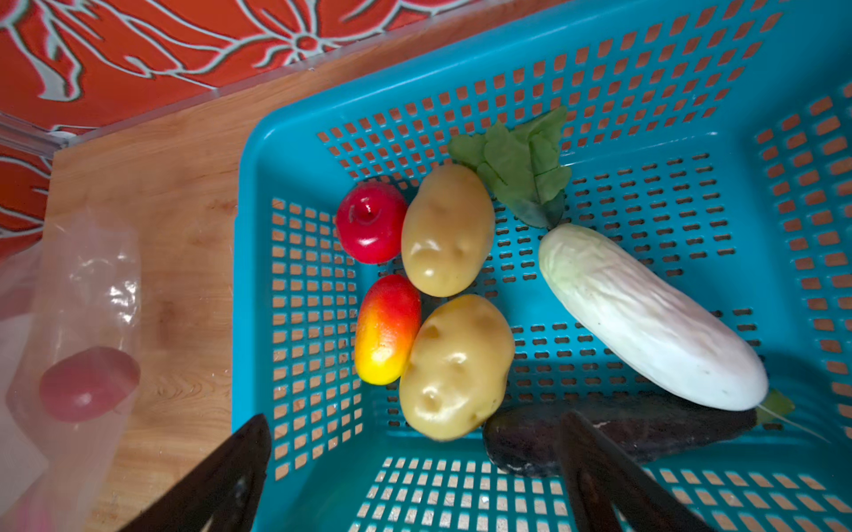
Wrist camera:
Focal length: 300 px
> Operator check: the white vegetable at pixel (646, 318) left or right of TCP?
Right.
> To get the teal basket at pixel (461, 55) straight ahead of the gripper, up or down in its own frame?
Up.
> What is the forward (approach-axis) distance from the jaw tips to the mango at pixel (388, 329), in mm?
107mm.
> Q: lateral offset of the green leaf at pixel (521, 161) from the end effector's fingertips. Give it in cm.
7.6cm right.
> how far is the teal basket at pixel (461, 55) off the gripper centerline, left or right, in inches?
1.1in right.
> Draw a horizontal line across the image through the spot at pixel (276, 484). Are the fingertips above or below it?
Above.
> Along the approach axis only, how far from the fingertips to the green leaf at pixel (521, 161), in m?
0.150m.
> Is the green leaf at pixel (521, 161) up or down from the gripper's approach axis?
Up.
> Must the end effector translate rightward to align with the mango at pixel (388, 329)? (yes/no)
No.
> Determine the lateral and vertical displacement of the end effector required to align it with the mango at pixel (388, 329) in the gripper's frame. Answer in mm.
18mm left, then 52mm down.
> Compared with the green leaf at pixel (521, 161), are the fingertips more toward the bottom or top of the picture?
Bottom.
